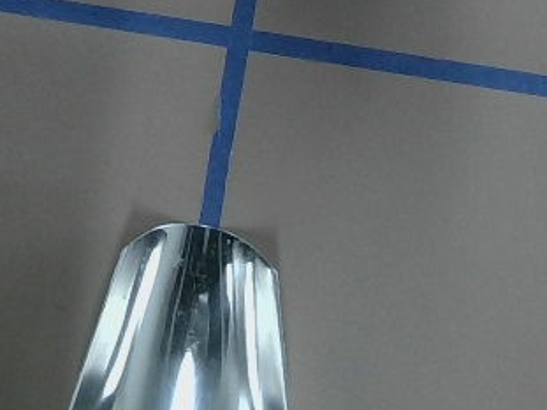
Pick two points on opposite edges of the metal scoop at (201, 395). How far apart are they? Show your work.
Physical span ≈ 9.4 cm
Opposite edges: (74, 395), (284, 395)
Apparent span = 284 − 74 = 210 px
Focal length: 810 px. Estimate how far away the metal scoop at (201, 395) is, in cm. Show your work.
Depth = focal length × physical span ÷ apparent span = 810 × 9.4 ÷ 210 = 36.3 cm
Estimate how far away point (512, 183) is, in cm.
38.2
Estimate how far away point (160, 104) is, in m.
0.384
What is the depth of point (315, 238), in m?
0.383
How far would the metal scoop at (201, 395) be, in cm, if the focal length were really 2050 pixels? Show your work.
Depth = focal length × physical span ÷ apparent span = 2050 × 9.4 ÷ 210 = 91.8 cm
